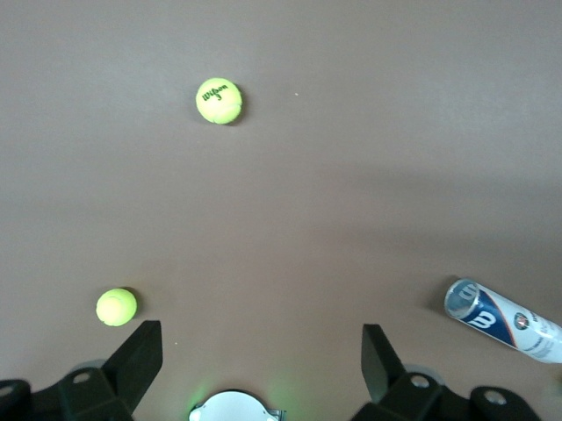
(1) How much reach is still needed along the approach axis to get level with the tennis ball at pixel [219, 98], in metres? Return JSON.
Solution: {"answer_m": 0.362}
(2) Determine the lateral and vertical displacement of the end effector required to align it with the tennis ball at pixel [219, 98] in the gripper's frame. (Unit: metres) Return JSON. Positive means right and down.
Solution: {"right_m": -0.085, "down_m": -0.204}
